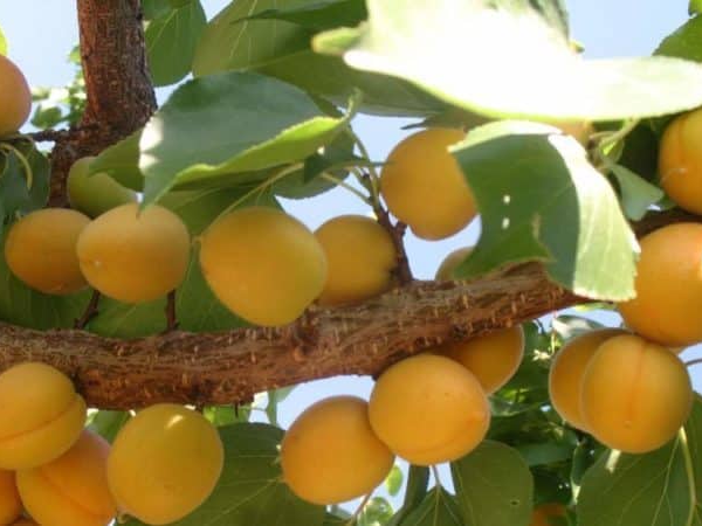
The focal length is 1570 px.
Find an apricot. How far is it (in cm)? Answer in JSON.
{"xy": [262, 264], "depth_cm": 54.0}
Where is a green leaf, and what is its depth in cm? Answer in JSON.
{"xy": [229, 131], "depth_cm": 50.1}
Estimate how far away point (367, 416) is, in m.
0.58
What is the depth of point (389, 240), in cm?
60.3
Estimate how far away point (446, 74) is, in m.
0.44
